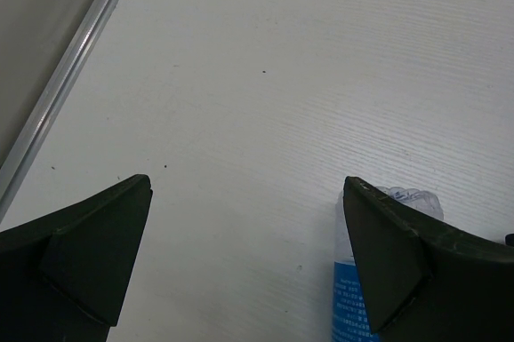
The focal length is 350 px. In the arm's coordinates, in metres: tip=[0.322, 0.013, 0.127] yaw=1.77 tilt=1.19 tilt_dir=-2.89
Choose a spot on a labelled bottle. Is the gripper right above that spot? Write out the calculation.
Labelled bottle: at (351, 337)
Where the gripper would land: (274, 214)
Gap right in the image ≈ 0.046 m
Gap up in the image ≈ -0.071 m
Image right, in the arm's axes = (cos(yaw), sin(yaw)) = (cos(1.77), sin(1.77)) = (-0.198, 0.980)
Image up, in the arm's axes = (-sin(yaw), cos(yaw)) = (-0.980, -0.198)
Move = gap right × image right + gap up × image up = 0.046 × (-0.198, 0.980) + (-0.071) × (-0.980, -0.198) = (0.060, 0.059) m
Goal = tip + move = (0.322, 0.013) + (0.060, 0.059) = (0.382, 0.072) m
Length of the move = √(0.060² + 0.059²) = 0.084 m
Lined up (within 0.02 m)? 0.084 ≥ 0.02, so no
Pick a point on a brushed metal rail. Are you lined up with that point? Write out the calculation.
Brushed metal rail: at (8, 180)
Where the gripper would land: (274, 214)
Gap right in the image ≈ -0.268 m
Gap up in the image ≈ 0.040 m
Image right, in the arm's axes = (cos(yaw), sin(yaw)) = (cos(1.77), sin(1.77)) = (-0.198, 0.980)
Image up, in the arm's axes = (-sin(yaw), cos(yaw)) = (-0.980, -0.198)
Move = gap right × image right + gap up × image up = -0.268 × (-0.198, 0.980) + 0.040 × (-0.980, -0.198) = (0.014, -0.271) m
Goal = tip + move = (0.322, 0.013) + (0.014, -0.271) = (0.336, -0.258) m
Length of the move = √(0.014² + (-0.271)²) = 0.271 m
Lined up (within 0.02 m)? 0.271 ≥ 0.02, so no
